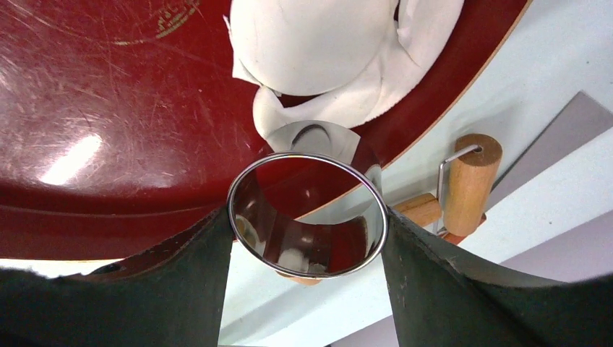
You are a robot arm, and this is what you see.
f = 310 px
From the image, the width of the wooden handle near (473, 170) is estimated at 2.9 centimetres.
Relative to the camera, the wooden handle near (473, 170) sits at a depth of 20.2 centimetres.
